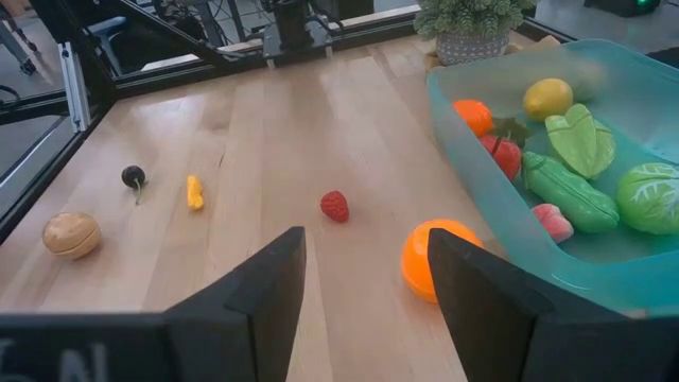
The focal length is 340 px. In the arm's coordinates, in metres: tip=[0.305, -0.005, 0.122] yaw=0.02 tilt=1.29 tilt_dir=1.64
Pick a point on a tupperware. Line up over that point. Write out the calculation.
Tupperware: pixel (637, 278)
Going straight down, the gripper lands: below the image
Gap right in the image ≈ 0.132 m
Gap up in the image ≈ 0.036 m
Image right, in the arm's axes = (cos(yaw), sin(yaw)) = (cos(0.02), sin(0.02)) = (1.000, 0.020)
Image up, in the arm's axes = (-sin(yaw), cos(yaw)) = (-0.020, 1.000)
Move = gap right × image right + gap up × image up = 0.132 × (1.000, 0.020) + 0.036 × (-0.020, 1.000) = (0.131, 0.039) m
Target = tip + move = (0.305, -0.005) + (0.131, 0.039) = (0.436, 0.034) m
Distance to move = √(0.131² + 0.039²) = 0.137 m
Lined up already (within 0.02 m)? 0.137 ≥ 0.02, so no
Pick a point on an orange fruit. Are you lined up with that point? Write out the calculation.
Orange fruit: pixel (418, 261)
Going straight down, the gripper lands: below the image
Gap right in the image ≈ 0.024 m
Gap up in the image ≈ 0.075 m
Image right, in the arm's axes = (cos(yaw), sin(yaw)) = (cos(0.02), sin(0.02)) = (1.000, 0.020)
Image up, in the arm's axes = (-sin(yaw), cos(yaw)) = (-0.020, 1.000)
Move = gap right × image right + gap up × image up = 0.024 × (1.000, 0.020) + 0.075 × (-0.020, 1.000) = (0.022, 0.075) m
Target = tip + move = (0.305, -0.005) + (0.022, 0.075) = (0.327, 0.070) m
Distance to move = √(0.022² + 0.075²) = 0.078 m
Lined up (within 0.02 m)? 0.078 ≥ 0.02, so no
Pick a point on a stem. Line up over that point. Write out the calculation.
Stem: pixel (138, 190)
Going straight down, the gripper lands: below the image
Gap right in the image ≈ -0.267 m
Gap up in the image ≈ 0.235 m
Image right, in the arm's axes = (cos(yaw), sin(yaw)) = (cos(0.02), sin(0.02)) = (1.000, 0.020)
Image up, in the arm's axes = (-sin(yaw), cos(yaw)) = (-0.020, 1.000)
Move = gap right × image right + gap up × image up = -0.267 × (1.000, 0.020) + 0.235 × (-0.020, 1.000) = (-0.272, 0.230) m
Target = tip + move = (0.305, -0.005) + (-0.272, 0.230) = (0.033, 0.225) m
Distance to move = √((-0.272)² + 0.230²) = 0.356 m
Lined up already (within 0.02 m)? 0.356 ≥ 0.02, so no
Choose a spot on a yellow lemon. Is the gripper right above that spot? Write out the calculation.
Yellow lemon: pixel (549, 98)
Going straight down, the gripper lands: below the image
Gap right in the image ≈ 0.187 m
Gap up in the image ≈ 0.249 m
Image right, in the arm's axes = (cos(yaw), sin(yaw)) = (cos(0.02), sin(0.02)) = (1.000, 0.020)
Image up, in the arm's axes = (-sin(yaw), cos(yaw)) = (-0.020, 1.000)
Move = gap right × image right + gap up × image up = 0.187 × (1.000, 0.020) + 0.249 × (-0.020, 1.000) = (0.182, 0.253) m
Target = tip + move = (0.305, -0.005) + (0.182, 0.253) = (0.487, 0.248) m
Distance to move = √(0.182² + 0.253²) = 0.312 m
Lined up (within 0.02 m)? 0.312 ≥ 0.02, so no
